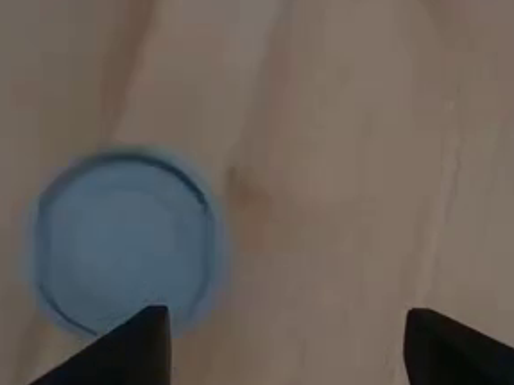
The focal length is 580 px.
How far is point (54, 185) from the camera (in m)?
0.18
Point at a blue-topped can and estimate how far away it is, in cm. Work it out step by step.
Pixel: (126, 244)
Opposite edges: (32, 248), (225, 233)
Span in the image = √((225 - 32)² + (248 - 233)²) = 194 px
Actual span ≈ 6.1 cm
Depth = focal length · actual span / span in the image = 580 · 6.1 / 194 = 18.2 cm
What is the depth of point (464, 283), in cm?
24.2
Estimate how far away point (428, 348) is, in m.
0.09
